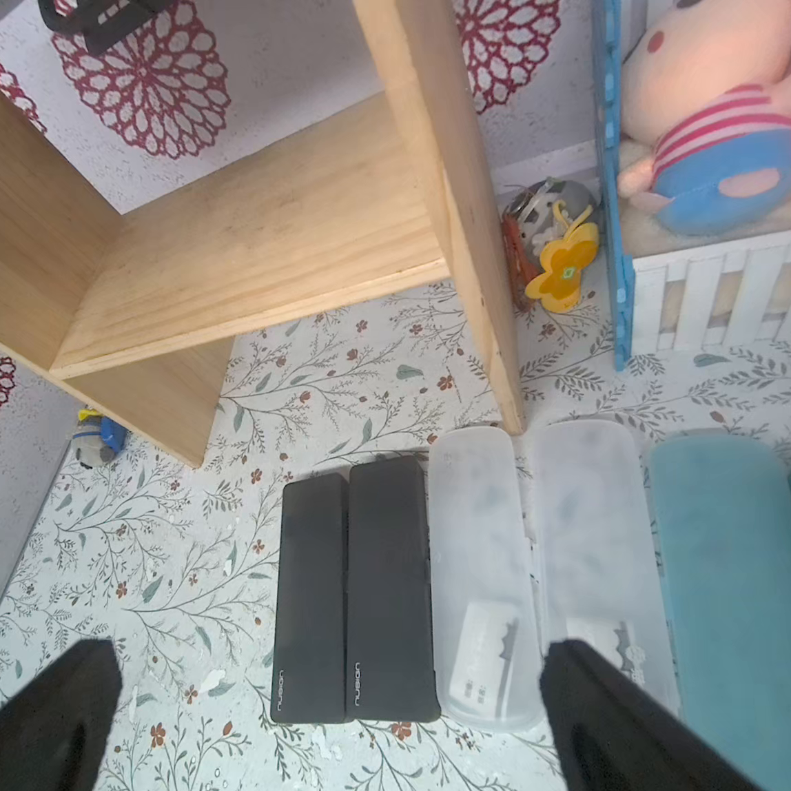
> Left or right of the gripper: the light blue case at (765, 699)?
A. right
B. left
A
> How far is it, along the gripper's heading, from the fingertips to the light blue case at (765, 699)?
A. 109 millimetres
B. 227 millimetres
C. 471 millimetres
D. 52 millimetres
A
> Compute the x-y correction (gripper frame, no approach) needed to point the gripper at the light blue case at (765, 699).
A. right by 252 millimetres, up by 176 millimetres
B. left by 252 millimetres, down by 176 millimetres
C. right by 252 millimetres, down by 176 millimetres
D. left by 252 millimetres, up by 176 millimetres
C
